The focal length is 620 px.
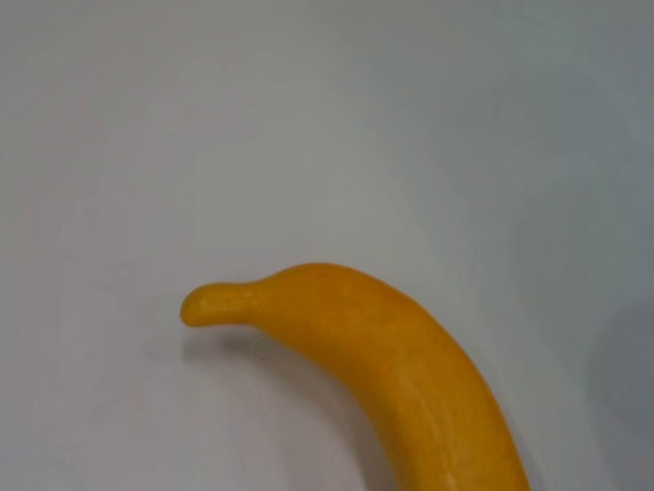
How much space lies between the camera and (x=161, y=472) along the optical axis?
0.207 m

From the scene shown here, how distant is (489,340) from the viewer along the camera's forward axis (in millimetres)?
254

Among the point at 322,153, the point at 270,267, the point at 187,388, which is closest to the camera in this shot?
the point at 187,388

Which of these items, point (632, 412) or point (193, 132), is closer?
point (632, 412)

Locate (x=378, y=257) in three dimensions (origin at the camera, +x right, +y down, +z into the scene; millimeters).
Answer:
(27, 4, 284)

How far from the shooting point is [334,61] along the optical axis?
1.250 ft

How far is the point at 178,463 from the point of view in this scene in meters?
0.209

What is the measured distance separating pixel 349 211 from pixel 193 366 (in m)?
0.111

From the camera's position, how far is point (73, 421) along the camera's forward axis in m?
0.216

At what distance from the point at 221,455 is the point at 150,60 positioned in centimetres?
24.4

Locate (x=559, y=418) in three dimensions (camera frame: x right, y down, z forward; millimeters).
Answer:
(89, 63, 233)

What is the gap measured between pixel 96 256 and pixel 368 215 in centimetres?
12.5

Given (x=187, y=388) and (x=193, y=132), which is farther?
(x=193, y=132)

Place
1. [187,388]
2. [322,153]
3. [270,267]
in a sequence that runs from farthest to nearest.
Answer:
1. [322,153]
2. [270,267]
3. [187,388]

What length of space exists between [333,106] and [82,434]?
219 millimetres

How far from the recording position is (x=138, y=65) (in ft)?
1.182

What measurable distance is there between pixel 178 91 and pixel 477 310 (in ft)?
0.668

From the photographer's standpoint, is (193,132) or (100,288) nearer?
(100,288)

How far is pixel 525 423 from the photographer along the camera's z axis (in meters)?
0.230

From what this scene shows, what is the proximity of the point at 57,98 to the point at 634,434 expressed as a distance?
0.313 metres

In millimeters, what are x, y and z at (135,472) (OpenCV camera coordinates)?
(-61, 74, 206)

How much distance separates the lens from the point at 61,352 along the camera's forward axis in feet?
0.764

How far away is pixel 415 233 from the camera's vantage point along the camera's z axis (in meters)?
0.295
